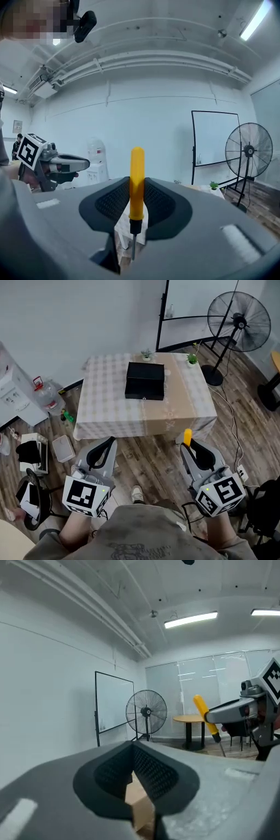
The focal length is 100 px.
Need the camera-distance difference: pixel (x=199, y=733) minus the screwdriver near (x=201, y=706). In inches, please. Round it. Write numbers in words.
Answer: Ninety-one inches.
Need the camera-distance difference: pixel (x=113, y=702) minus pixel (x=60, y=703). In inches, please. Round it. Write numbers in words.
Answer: Twenty-one inches.
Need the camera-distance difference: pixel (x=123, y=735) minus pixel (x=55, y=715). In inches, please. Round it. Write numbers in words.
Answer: Forty-nine inches.
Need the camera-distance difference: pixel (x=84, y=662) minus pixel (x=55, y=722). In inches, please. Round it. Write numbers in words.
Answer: Sixteen inches.
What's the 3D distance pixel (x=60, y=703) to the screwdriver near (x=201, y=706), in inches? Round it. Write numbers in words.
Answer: Fifty-three inches.
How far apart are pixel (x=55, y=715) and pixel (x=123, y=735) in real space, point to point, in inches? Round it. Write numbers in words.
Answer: Fifty-nine inches.
